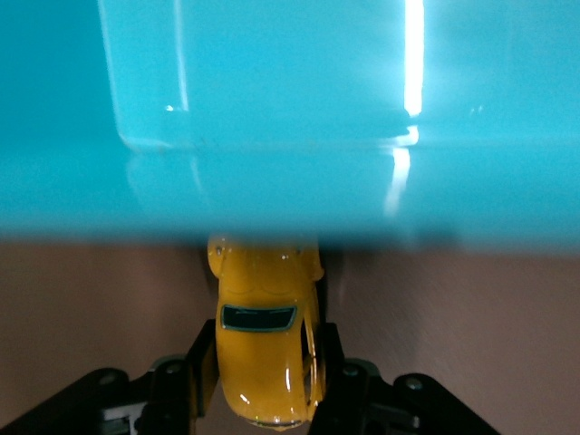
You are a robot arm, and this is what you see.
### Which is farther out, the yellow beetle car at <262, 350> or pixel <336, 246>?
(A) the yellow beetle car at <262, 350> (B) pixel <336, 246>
(B) pixel <336, 246>

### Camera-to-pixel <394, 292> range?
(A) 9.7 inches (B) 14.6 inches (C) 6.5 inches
(C) 6.5 inches

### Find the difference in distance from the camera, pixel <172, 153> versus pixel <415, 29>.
0.9 inches

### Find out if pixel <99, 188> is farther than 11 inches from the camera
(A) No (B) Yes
(A) No

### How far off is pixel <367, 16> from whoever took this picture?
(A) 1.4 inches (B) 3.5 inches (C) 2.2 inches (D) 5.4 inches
(D) 5.4 inches

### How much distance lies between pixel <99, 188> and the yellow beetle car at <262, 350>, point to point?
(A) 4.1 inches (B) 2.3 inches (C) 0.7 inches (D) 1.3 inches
(A) 4.1 inches

